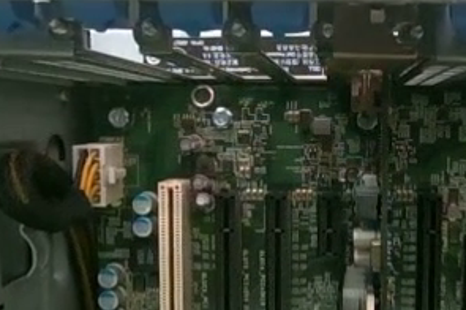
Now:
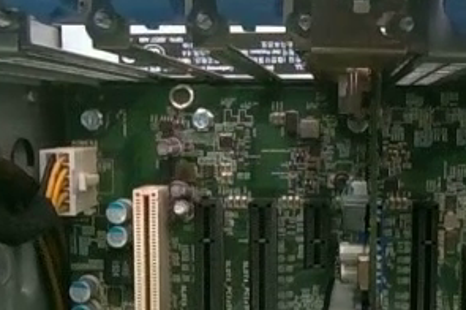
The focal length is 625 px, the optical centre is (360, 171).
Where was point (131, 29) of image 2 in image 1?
[173, 36]
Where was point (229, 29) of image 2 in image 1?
[260, 36]
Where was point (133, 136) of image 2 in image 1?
[157, 133]
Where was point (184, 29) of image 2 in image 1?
[220, 36]
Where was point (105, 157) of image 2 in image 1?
[130, 152]
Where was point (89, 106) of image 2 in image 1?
[116, 105]
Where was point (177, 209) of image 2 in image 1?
[199, 201]
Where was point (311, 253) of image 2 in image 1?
[324, 242]
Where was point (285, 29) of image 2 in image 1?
[308, 35]
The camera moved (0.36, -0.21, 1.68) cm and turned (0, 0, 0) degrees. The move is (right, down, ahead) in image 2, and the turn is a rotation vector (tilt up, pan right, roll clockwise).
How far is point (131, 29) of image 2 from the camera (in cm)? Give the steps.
Match in image 1: (173, 36)
Lens distortion: small
With the camera's turn undone = (173, 36) rotated by (0, 0, 0) degrees = (173, 36)
Disparity in x = 173 - 131 = 42 px
Pixels from centre = 173 - 360 = -187 px
Depth = (focal length × move right - pixels from centre × move ahead) / disparity = (625 × 0.36 - (-187) × 1.68) / 42 = (225 - (-314.16)) / 42 = 539.16 / 42 = 12.8 cm
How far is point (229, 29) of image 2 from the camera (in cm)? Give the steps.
Match in image 1: (260, 36)
Lens distortion: small
With the camera's turn undone = (260, 36) rotated by (0, 0, 0) degrees = (260, 36)
Disparity in x = 260 - 229 = 31 px
Pixels from centre = 260 - 360 = -100 px
Depth = (focal length × move right - pixels from centre × move ahead) / disparity = (625 × 0.36 - (-100) × 1.68) / 31 = (225 - (-168)) / 31 = 393 / 31 = 12.7 cm
